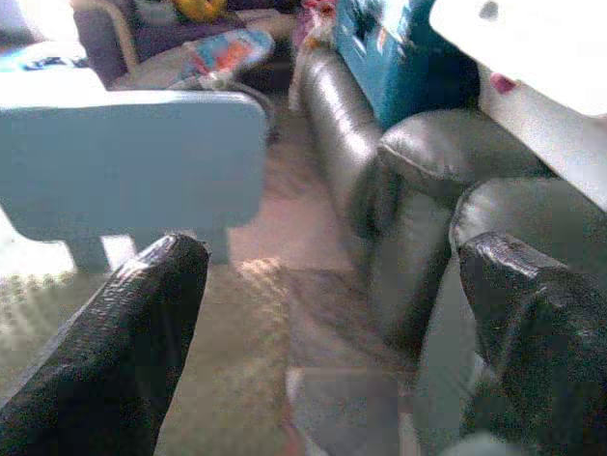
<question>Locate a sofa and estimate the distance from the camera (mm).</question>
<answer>(421, 216), 609 mm</answer>
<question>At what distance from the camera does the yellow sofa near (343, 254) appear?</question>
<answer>I can't answer that: there isn't a yellow sofa in the photo.</answer>
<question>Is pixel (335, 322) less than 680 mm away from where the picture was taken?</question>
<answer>No.</answer>
